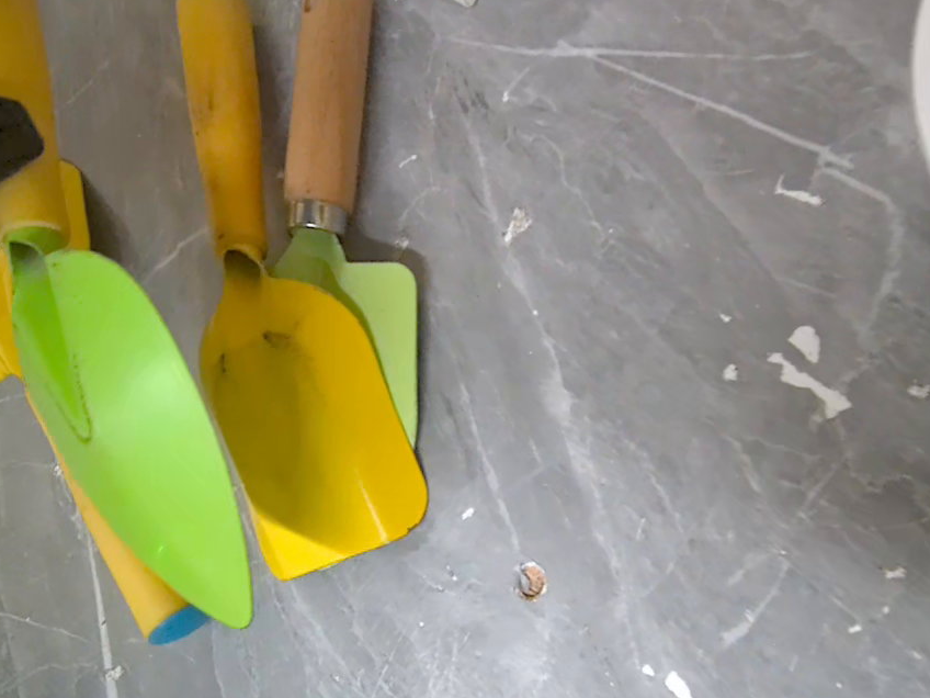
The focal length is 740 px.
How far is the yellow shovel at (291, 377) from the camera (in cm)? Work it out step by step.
Physical size ≈ 15.5 cm
Edge pixels: (188, 104), (357, 553)
Size in pixels = √((357 − 188)² + (553 − 104)²) = 480 px
Distance from the camera = focal length × physical size / size in pixels = 740 × 15.5 / 480 = 23.9 cm
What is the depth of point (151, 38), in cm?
30.5
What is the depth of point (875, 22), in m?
0.20
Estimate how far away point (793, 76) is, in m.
0.21
